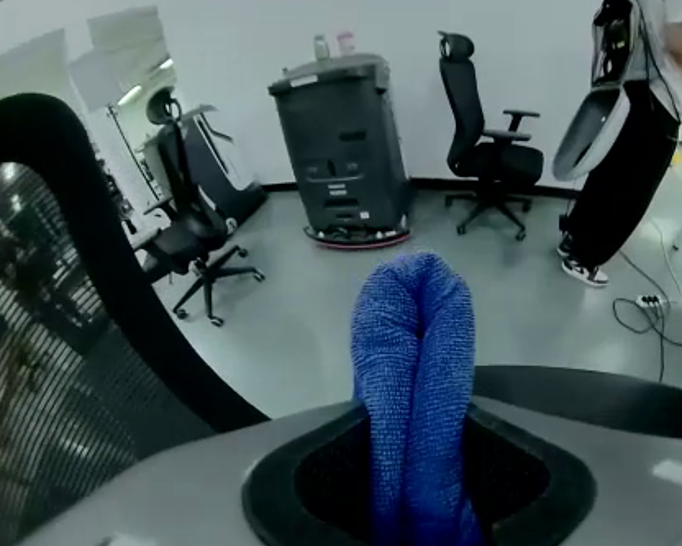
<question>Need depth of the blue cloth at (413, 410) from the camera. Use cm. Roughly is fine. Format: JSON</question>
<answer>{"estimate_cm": 8}</answer>
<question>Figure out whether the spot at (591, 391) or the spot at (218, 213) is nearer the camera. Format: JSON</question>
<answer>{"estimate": "spot at (591, 391)"}</answer>
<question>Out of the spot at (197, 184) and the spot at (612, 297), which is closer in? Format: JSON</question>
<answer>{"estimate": "spot at (612, 297)"}</answer>
